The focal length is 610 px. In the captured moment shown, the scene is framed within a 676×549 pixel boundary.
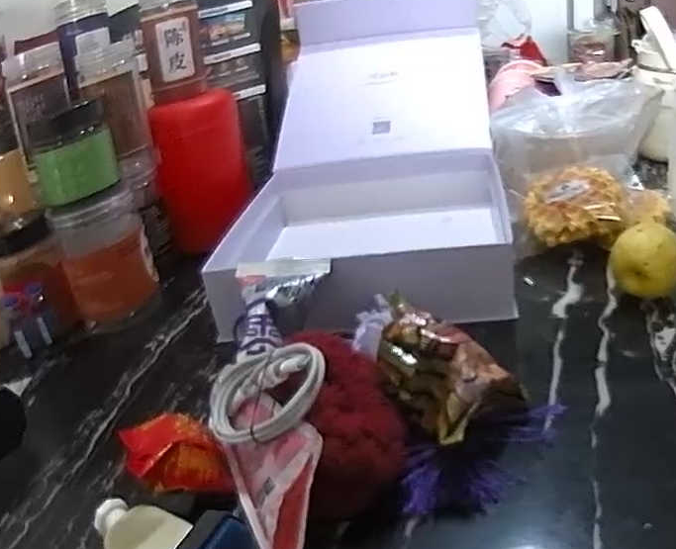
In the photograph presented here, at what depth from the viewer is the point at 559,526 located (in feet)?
0.81

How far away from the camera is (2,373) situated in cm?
48.1

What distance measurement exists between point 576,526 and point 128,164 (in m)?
0.46

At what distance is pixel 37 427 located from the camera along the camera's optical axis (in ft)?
1.31

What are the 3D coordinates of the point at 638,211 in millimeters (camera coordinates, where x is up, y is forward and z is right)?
(58, 469, 250)

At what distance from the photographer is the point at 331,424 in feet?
0.89

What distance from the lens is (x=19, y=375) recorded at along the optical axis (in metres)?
0.47

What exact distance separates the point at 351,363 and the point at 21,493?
0.778ft

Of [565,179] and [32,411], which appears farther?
[565,179]

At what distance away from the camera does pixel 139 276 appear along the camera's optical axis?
504 mm

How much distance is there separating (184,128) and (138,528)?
0.39 m

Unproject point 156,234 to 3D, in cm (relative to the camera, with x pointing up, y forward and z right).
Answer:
(3.9, 56.6, -17.4)

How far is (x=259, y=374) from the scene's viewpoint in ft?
1.02

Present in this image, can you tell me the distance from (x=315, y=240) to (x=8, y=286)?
293 mm

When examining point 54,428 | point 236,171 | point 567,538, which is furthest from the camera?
point 236,171

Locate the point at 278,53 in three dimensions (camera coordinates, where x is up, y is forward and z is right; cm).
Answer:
(25.0, 66.9, -7.8)

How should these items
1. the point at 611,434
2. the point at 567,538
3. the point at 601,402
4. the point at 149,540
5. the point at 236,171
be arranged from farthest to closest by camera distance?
the point at 236,171
the point at 601,402
the point at 611,434
the point at 149,540
the point at 567,538

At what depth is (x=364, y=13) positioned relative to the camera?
0.70 meters

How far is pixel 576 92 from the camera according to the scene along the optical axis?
1.803ft

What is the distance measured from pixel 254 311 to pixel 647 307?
0.882 feet

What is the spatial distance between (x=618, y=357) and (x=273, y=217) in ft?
1.20

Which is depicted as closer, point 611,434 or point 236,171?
point 611,434

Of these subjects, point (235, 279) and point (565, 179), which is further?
point (565, 179)
